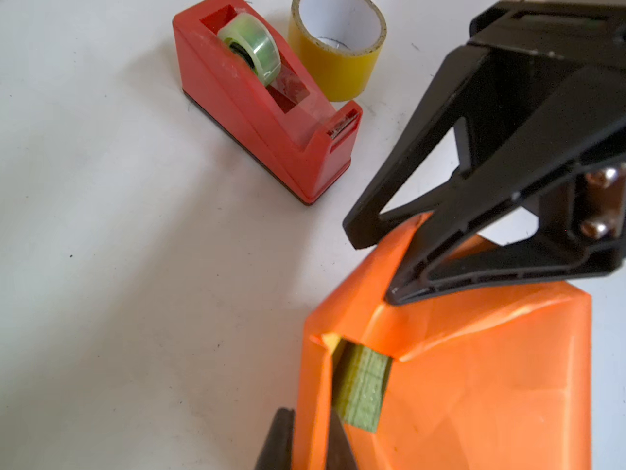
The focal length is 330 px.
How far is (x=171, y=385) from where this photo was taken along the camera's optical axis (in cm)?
20.2

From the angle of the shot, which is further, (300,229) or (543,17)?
(300,229)

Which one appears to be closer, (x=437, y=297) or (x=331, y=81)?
(x=437, y=297)

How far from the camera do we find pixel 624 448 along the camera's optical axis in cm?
24.6

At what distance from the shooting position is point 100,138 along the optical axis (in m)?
0.259

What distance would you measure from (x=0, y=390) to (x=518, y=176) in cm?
27.6

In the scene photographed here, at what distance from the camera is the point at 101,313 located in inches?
8.29

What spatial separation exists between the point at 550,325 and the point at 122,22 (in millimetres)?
399

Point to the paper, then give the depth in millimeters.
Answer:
(474, 403), 119 millimeters

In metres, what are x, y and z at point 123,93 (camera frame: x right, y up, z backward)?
(-0.164, 0.114, -0.280)

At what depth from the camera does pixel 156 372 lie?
0.667 ft

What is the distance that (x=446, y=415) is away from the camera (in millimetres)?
118

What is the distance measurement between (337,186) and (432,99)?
156 mm

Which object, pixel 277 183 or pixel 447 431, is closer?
pixel 447 431

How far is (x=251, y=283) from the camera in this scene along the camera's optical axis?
238 mm

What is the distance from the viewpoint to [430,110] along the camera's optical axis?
0.430 feet

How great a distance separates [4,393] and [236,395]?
0.435 ft

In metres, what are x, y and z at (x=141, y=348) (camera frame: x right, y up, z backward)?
(-0.111, -0.069, -0.207)
